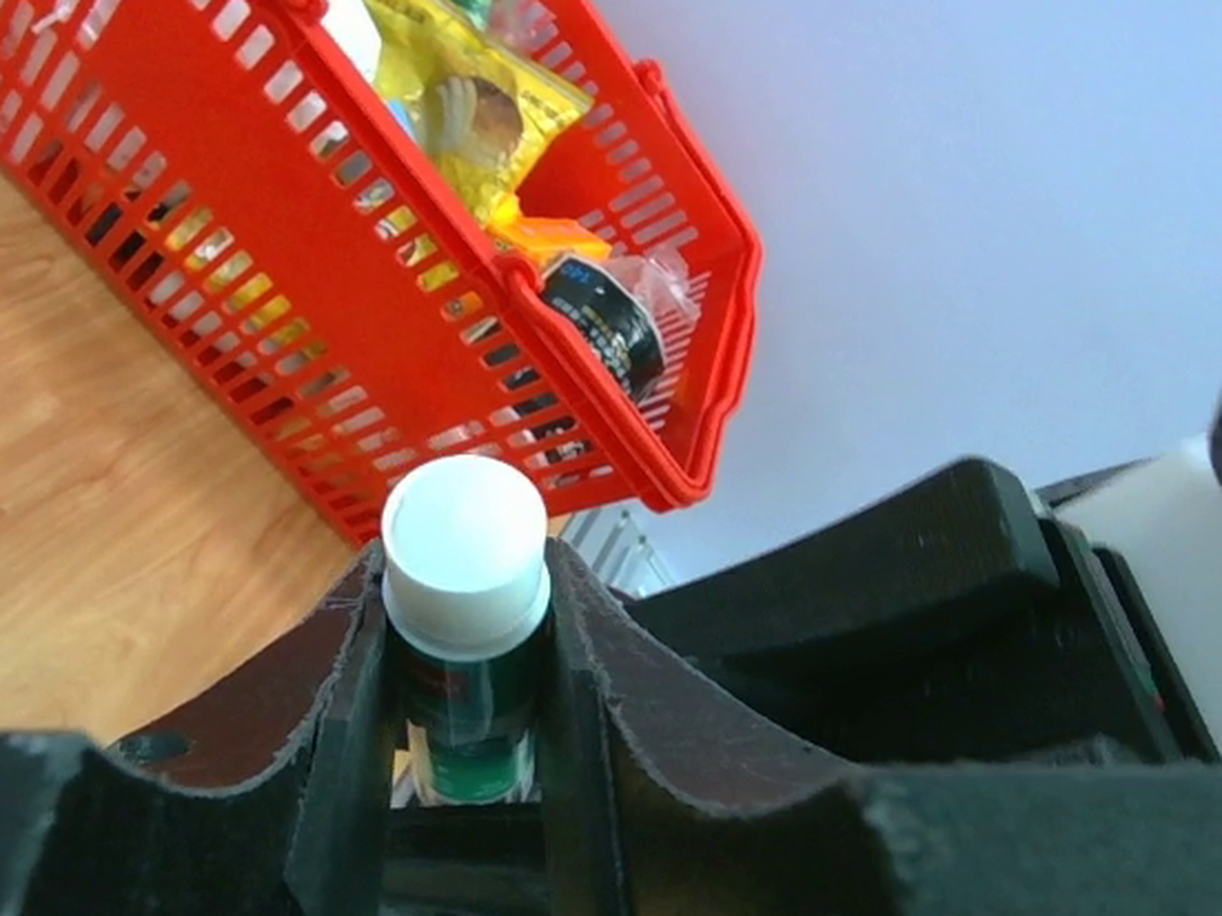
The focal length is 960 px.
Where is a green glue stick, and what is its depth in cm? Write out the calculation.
Position in the image: (462, 520)
Opposite edges: (391, 629), (542, 629)
Apparent size = 542 − 391 = 151 px
Actual size ≈ 1.7 cm
Distance = focal length × actual size ÷ apparent size = 960 × 1.7 ÷ 151 = 10.8 cm
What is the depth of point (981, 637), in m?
0.14
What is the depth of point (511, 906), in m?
0.15
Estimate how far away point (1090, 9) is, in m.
0.57
